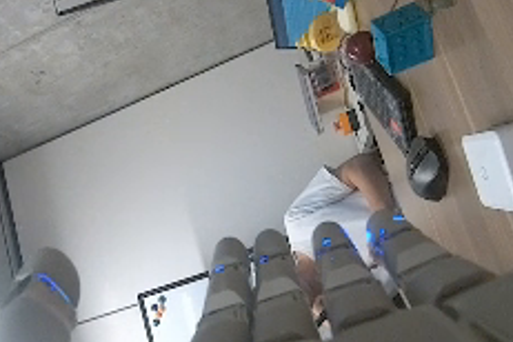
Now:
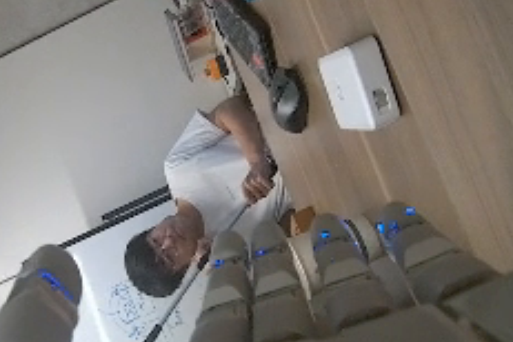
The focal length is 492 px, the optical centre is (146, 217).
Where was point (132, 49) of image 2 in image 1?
[260, 100]
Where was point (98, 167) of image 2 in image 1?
[218, 211]
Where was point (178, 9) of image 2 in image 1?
[311, 64]
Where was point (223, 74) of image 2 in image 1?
[353, 129]
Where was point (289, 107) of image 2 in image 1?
[427, 176]
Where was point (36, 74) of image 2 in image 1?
[166, 119]
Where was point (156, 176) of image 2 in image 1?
[275, 225]
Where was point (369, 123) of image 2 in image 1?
out of view
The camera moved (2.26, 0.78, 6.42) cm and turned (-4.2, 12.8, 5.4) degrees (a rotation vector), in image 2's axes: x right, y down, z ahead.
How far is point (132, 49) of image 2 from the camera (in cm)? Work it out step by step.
Same point in image 1: (260, 100)
Lens distortion: small, but non-square pixels can throw off triangulation
Depth by eye ≈ 222.7 cm
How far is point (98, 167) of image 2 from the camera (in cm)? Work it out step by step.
Same point in image 1: (218, 211)
Lens distortion: small
With the camera's turn undone = (218, 211) rotated by (4.2, -12.8, -5.4) degrees = (105, 173)
Parallax in x = 105 − 98 = 7 px, too small to triangulate
Depth by eye ≈ 221.4 cm
